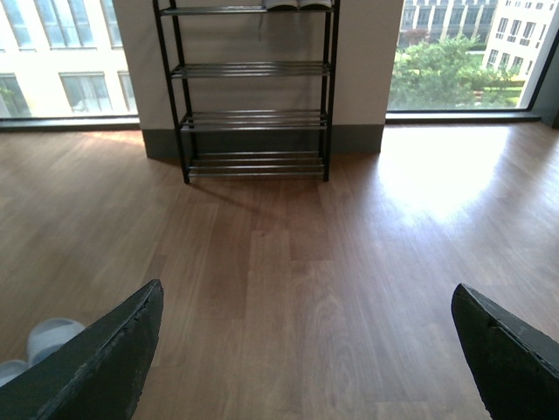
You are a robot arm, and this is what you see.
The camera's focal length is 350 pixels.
<question>Give an estimate of the distance between the point at column 233, row 178 and the point at column 481, row 47. [m] Number only.</question>
<answer>1.30</answer>
<question>How far away from the viewer does the point at column 210, row 403 sit in m? Number only.</question>
<answer>0.59</answer>
<question>Work out which of the point at column 153, row 198 and the point at column 509, row 126 is closer to the camera.</question>
<answer>point at column 153, row 198</answer>
